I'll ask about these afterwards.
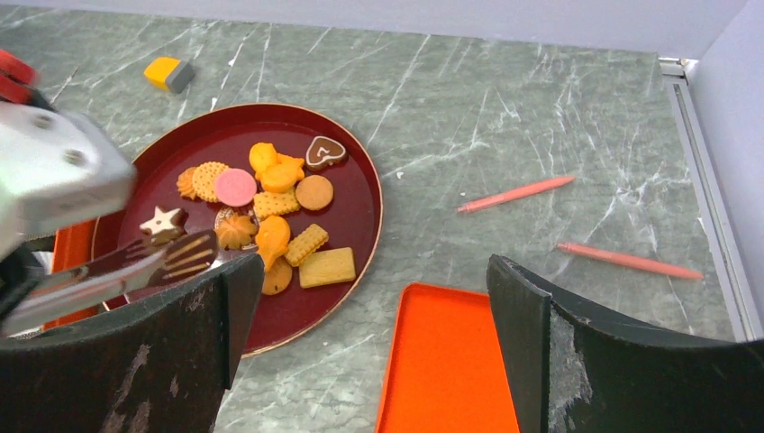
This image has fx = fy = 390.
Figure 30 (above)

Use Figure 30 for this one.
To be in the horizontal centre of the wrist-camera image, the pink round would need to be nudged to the right.
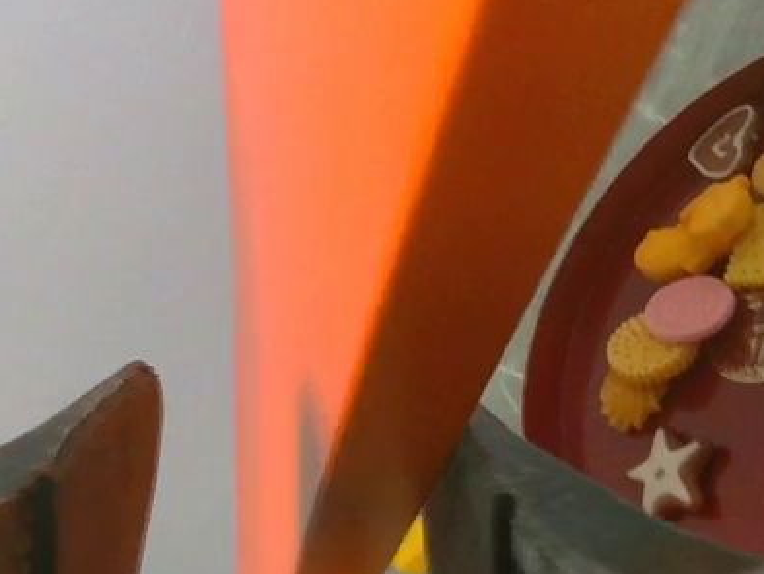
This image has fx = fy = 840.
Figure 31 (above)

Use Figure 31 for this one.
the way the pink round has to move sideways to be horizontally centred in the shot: left.
